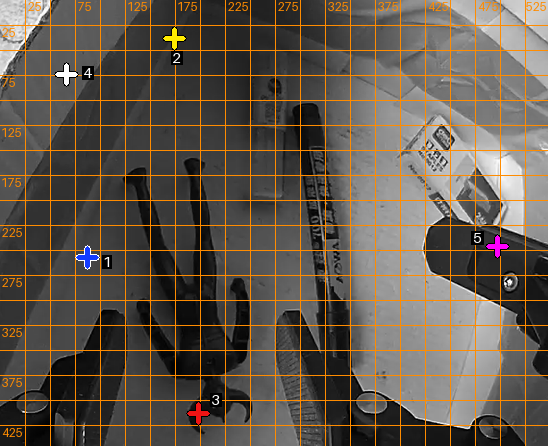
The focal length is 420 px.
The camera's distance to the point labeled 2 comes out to 19.7 centimeters.
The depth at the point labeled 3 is 16.8 centimeters.
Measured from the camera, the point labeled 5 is 11.3 centimeters away.
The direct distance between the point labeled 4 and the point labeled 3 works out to 14.4 centimeters.
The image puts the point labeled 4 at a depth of 8.8 centimeters.
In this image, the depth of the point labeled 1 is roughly 17.3 centimeters.
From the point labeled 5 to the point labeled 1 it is 16.0 centimeters.
